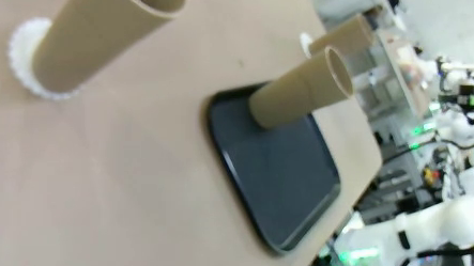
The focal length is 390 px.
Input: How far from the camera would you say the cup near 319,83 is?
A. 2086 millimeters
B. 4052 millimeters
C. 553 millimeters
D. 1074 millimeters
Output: C
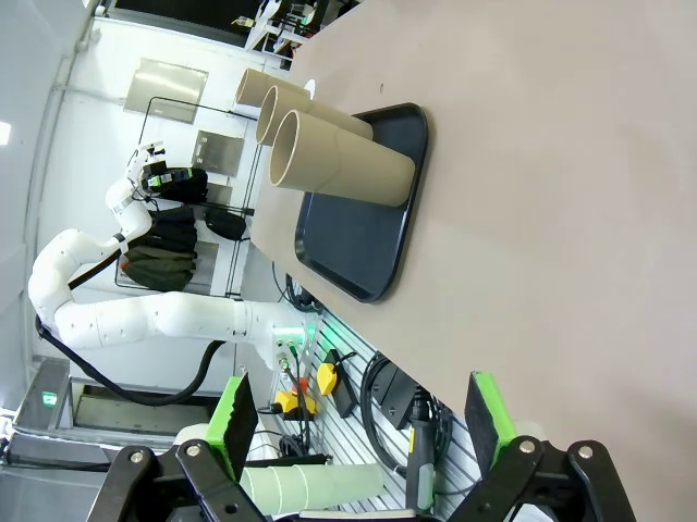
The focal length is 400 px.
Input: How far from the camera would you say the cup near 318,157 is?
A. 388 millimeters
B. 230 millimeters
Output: A
